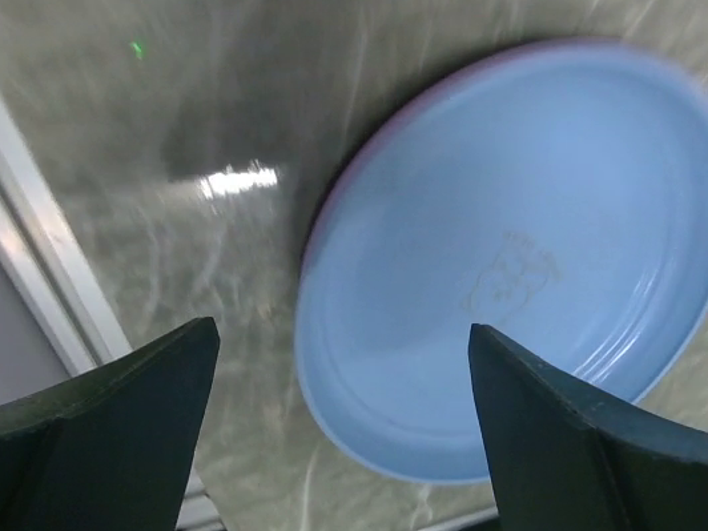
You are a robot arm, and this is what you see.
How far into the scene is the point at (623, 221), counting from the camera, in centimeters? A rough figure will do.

24

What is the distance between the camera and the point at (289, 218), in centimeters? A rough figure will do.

23

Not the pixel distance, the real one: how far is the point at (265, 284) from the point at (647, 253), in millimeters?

184

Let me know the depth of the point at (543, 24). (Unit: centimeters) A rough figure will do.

21

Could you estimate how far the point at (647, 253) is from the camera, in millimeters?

249

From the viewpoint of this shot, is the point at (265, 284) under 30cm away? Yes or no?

yes

